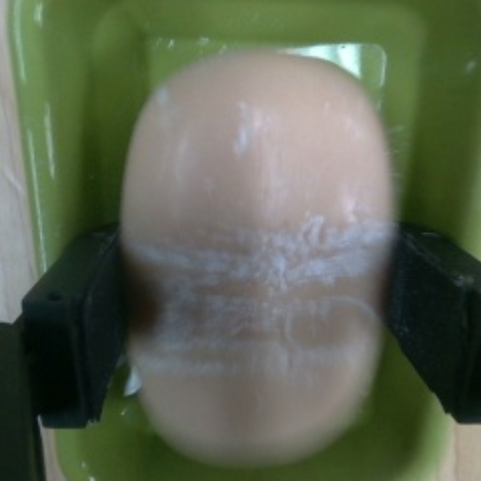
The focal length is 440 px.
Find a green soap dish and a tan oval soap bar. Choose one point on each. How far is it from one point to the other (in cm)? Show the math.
Green soap dish: pixel (433, 53), depth ≈ 8.7 cm
Tan oval soap bar: pixel (257, 225), depth ≈ 6.8 cm
Gap across the image ≈ 5.1 cm
Depth gap = 8.7 - 6.8 = 1.9 cm
Total distance = √(gap across the image² + depth gap²) = √(5.1² + 1.9²) = 5.4 cm
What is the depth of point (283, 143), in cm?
6.7
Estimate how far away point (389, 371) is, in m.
0.098
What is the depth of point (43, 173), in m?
0.079
